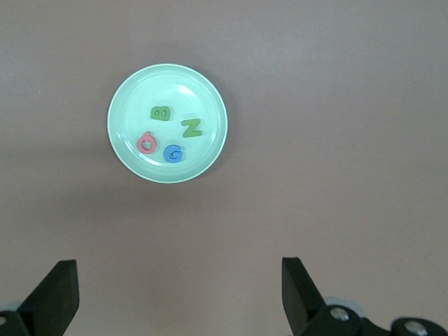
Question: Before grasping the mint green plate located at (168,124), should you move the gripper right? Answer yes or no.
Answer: No

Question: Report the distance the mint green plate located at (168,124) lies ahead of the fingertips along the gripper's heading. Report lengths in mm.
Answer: 439

